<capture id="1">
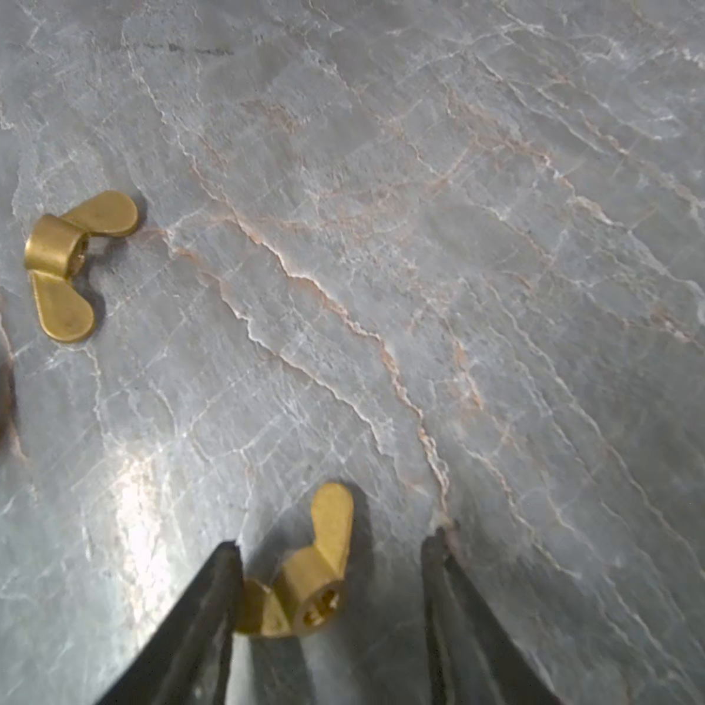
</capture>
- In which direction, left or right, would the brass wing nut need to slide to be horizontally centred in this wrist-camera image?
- right
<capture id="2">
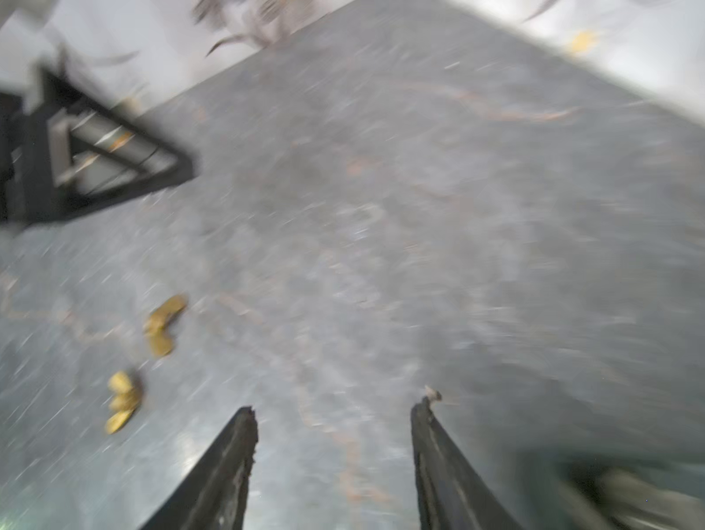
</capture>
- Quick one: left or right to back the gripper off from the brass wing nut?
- right
